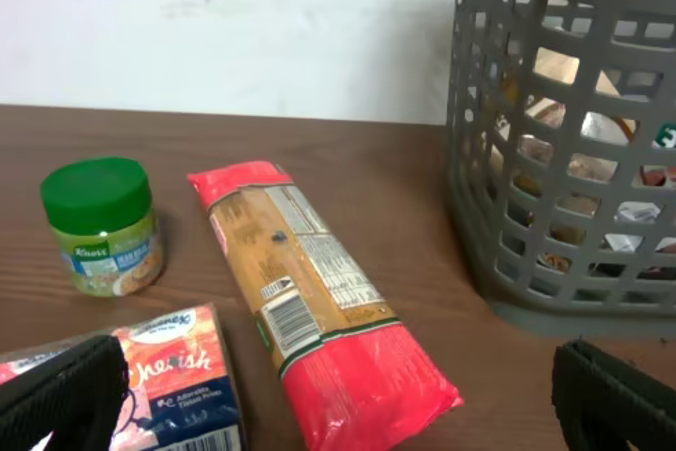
If the red pasta packet at (369, 389) were slid straight toward the long multicoloured tissue pack at (181, 415), would it move left or right across the image?
left
Someone sees this photo directly on a screen. Which half, right or left, should they look at to find the jar at (95, 189)?
left
If the red pasta packet at (369, 389) were exchanged with the long multicoloured tissue pack at (181, 415), would the red pasta packet at (369, 389) have to travel leftward in the camera's view?
yes
